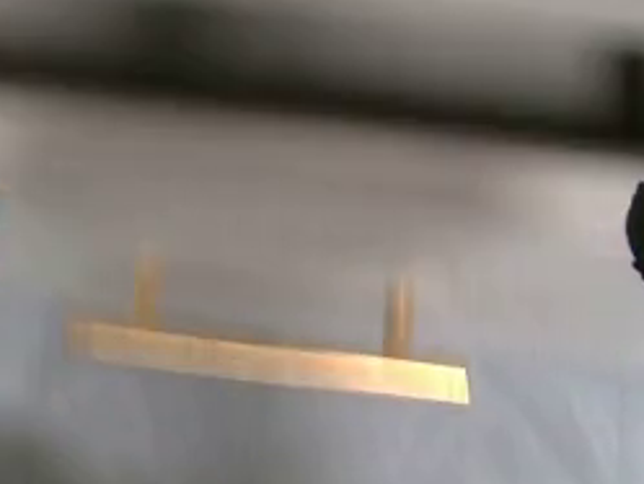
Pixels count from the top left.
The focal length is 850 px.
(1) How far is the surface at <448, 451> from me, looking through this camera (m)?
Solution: Roughly 0.70 m.
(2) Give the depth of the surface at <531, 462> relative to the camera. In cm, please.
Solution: That's 70 cm.
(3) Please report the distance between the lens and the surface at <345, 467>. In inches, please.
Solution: Around 27 in.
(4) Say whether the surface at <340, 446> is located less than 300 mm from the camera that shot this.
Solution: no
